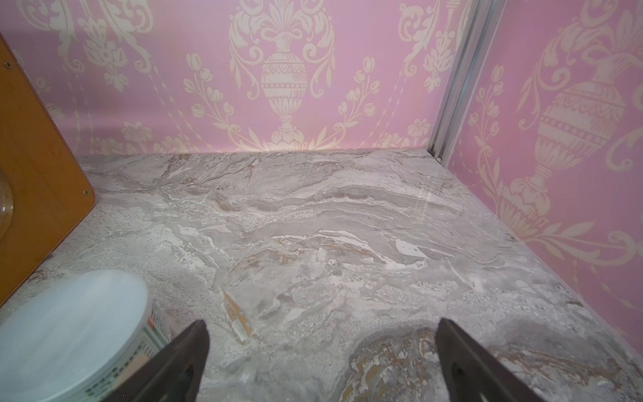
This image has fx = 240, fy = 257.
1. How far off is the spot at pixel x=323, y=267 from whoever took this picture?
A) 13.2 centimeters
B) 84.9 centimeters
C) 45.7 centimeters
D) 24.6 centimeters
D)
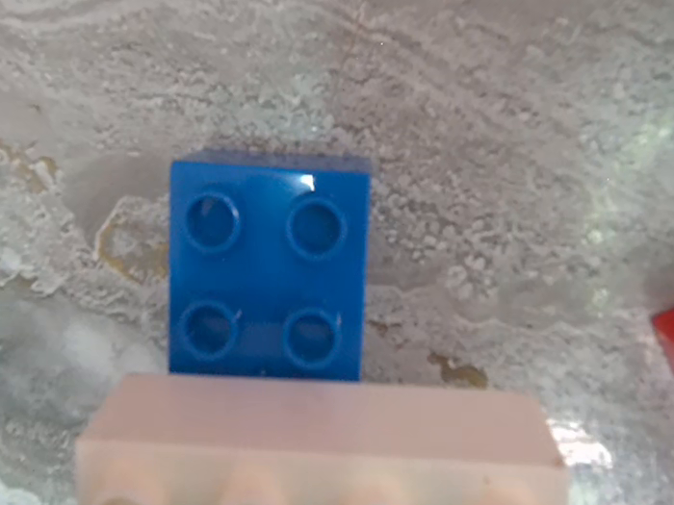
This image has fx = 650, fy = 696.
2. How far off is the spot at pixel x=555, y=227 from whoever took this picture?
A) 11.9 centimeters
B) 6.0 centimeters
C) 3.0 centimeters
A)
